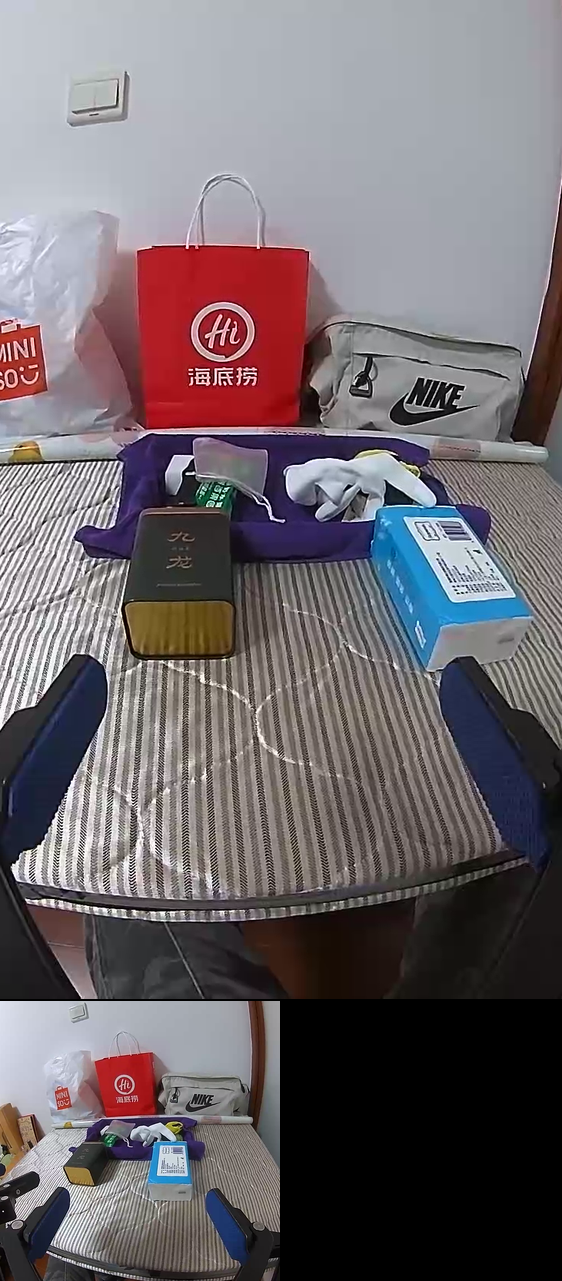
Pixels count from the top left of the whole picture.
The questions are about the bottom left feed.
Question: is the blue tissue pack at (170, 1168) thinner than 4.3 centimeters across
(yes/no)
Answer: No.

Question: Could you figure out which of the purple cloth at (123, 1150) and the blue tissue pack at (170, 1168) is farther away?
Answer: The purple cloth.

